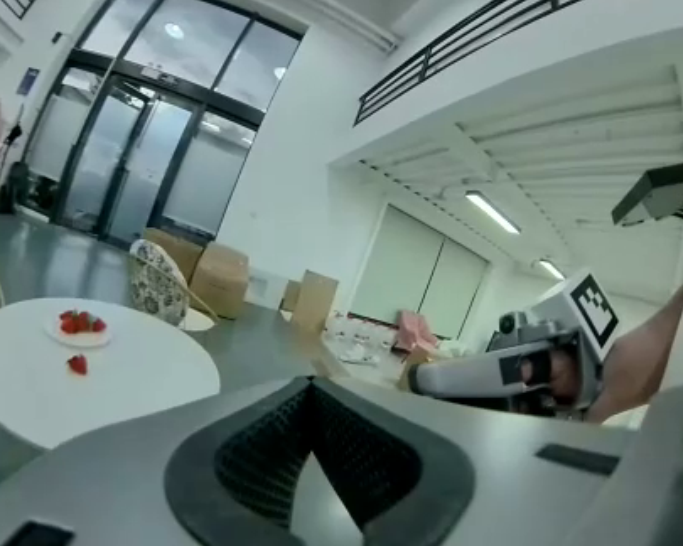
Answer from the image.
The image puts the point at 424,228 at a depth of four hundred eighty-two centimetres.
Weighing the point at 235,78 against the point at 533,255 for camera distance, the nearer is the point at 235,78.
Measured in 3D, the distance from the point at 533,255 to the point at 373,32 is five hundred fifty-seven centimetres.
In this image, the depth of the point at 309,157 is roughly three hundred sixty centimetres.
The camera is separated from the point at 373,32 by three hundred thirty centimetres.
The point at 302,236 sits three hundred eighty centimetres from the camera.
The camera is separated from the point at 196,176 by three hundred twenty centimetres.
